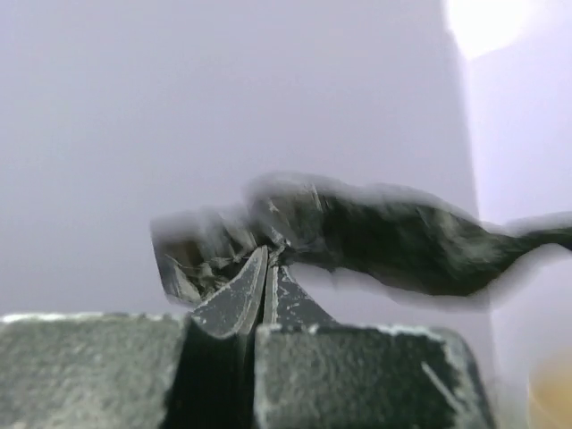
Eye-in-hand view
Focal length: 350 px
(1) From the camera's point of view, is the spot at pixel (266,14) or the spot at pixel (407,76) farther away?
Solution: spot at pixel (407,76)
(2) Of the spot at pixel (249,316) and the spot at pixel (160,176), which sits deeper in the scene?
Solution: spot at pixel (160,176)
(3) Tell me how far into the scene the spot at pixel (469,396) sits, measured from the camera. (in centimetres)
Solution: 3.0
